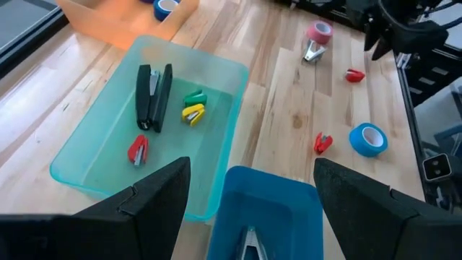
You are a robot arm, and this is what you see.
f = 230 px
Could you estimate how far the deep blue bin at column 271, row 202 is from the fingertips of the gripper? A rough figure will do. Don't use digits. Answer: Two hundred sixty millimetres
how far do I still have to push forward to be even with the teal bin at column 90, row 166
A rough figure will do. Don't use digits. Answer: One hundred eighty-seven millimetres
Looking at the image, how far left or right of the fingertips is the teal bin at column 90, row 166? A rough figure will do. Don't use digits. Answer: Two hundred six millimetres left
